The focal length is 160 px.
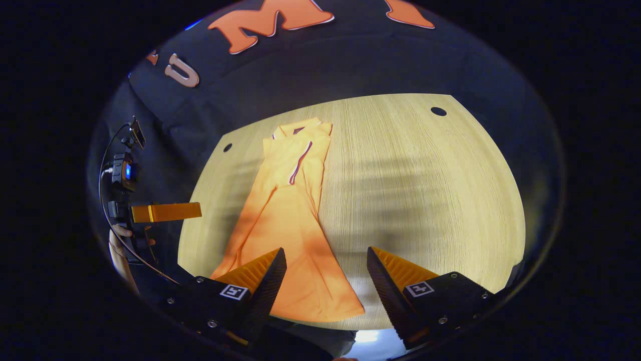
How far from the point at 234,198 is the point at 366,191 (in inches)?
14.09

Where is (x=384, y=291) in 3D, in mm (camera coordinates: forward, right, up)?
(82, 44, -84)

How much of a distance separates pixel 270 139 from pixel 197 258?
0.51 metres

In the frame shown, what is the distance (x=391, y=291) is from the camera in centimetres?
7.1

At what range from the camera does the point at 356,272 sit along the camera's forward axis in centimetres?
22.7

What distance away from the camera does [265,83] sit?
44.9cm

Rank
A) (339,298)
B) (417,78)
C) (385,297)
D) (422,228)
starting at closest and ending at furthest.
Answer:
(385,297) < (339,298) < (422,228) < (417,78)

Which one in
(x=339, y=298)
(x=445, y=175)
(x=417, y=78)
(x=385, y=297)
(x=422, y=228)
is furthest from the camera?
(x=417, y=78)

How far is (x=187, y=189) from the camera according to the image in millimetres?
846

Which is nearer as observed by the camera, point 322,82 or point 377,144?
point 377,144

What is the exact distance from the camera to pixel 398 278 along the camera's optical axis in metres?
0.08

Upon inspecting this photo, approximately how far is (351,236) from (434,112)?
1.557ft

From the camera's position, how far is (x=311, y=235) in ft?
0.93

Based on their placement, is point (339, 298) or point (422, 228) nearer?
point (339, 298)

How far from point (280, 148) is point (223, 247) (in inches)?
14.08

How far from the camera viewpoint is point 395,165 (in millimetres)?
315

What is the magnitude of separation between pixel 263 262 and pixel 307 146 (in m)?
0.36

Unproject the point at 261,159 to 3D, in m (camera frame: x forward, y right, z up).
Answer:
(0.466, -0.185, 0.088)

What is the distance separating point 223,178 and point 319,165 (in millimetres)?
363

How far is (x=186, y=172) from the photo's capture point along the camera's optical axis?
2.407 feet

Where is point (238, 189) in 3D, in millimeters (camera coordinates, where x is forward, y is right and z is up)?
(432, -247, -16)

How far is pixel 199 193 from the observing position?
51.5 cm

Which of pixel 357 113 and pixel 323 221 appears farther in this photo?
pixel 357 113
